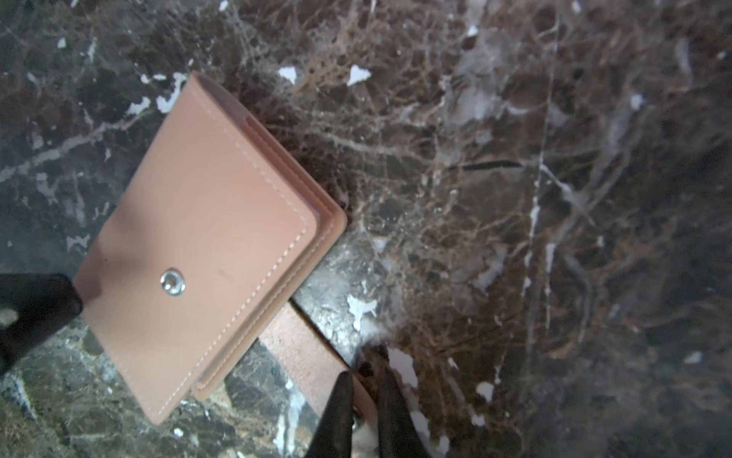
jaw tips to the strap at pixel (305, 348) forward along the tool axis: 0.4 inches
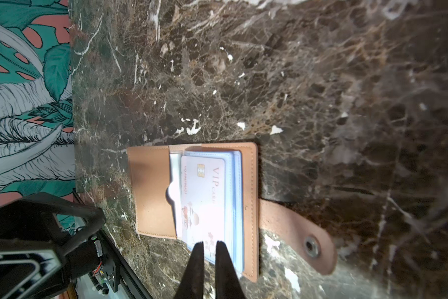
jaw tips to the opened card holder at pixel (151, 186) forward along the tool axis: 3.9 inches
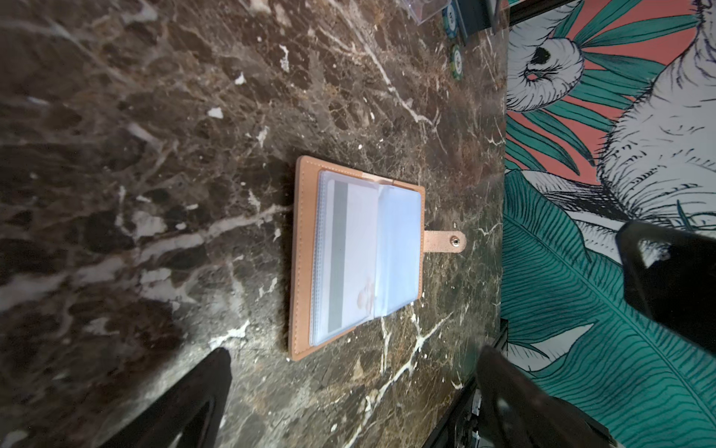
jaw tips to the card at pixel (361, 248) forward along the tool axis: 3.3 inches
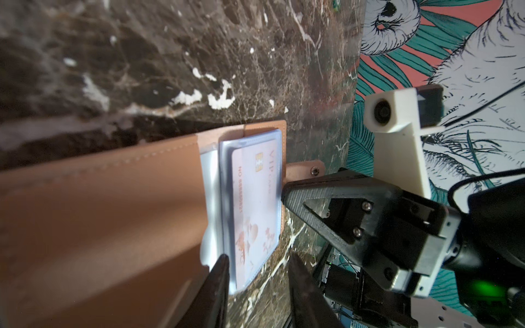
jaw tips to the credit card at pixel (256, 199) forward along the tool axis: 1.6 inches
